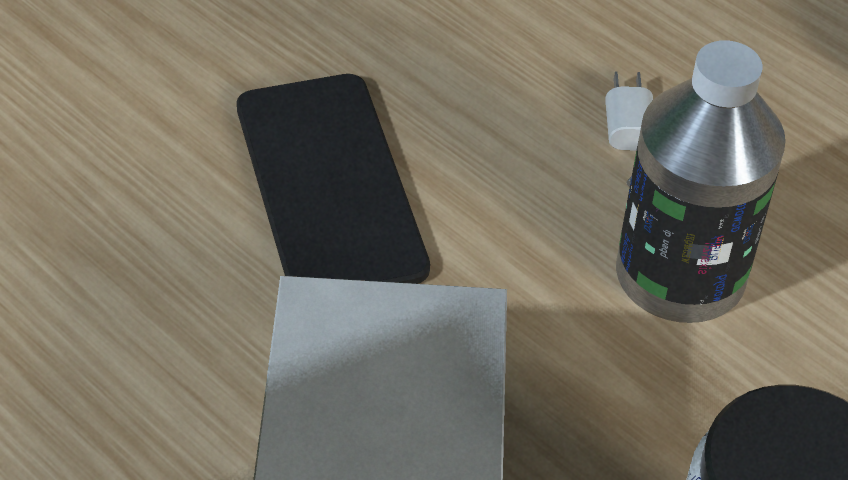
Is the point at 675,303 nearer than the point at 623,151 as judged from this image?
Yes

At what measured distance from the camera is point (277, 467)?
2.342 ft

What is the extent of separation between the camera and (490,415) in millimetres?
734

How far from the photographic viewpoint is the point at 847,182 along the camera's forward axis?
0.943 meters

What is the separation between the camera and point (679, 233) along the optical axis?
829 mm

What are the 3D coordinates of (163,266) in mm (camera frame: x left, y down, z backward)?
(133, 14, -891)

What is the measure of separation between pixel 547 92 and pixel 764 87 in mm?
124

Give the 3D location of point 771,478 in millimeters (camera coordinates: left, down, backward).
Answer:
(-131, 90, -657)

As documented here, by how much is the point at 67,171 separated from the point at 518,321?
0.841 feet

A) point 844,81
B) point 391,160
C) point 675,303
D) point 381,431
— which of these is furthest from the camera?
point 844,81

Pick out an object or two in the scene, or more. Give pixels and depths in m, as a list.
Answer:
- bottle (700,189): 0.802 m

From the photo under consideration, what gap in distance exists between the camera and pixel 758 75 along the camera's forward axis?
2.564 feet

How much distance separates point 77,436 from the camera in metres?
0.823

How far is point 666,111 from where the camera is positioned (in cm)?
80.9

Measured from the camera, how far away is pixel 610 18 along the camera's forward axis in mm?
1021

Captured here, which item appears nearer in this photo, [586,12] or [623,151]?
[623,151]

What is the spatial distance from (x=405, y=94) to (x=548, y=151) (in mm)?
89

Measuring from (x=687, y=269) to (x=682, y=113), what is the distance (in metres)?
0.086
